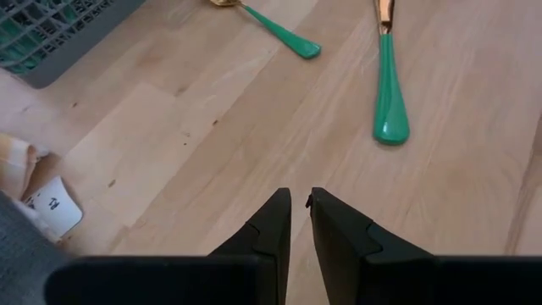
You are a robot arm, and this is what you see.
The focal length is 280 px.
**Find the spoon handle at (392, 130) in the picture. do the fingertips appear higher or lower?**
lower

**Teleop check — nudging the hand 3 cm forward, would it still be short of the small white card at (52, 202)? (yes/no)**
yes

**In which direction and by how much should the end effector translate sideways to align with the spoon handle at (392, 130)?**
right 67 mm

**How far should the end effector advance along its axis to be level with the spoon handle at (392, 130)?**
77 mm

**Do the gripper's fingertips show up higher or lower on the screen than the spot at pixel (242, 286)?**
higher

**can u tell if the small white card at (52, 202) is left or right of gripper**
left

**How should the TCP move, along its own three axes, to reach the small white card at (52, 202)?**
left 165 mm, down 41 mm and forward 70 mm

